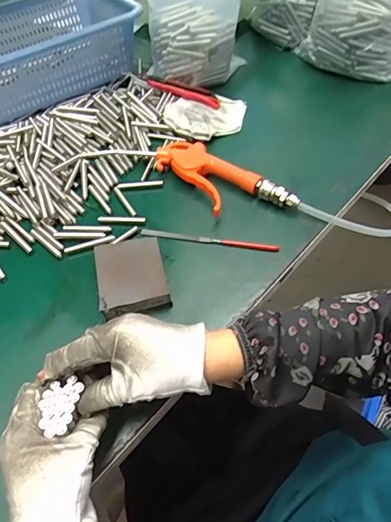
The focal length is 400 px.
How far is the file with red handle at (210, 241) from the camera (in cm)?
45.6
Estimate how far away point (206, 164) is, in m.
0.472
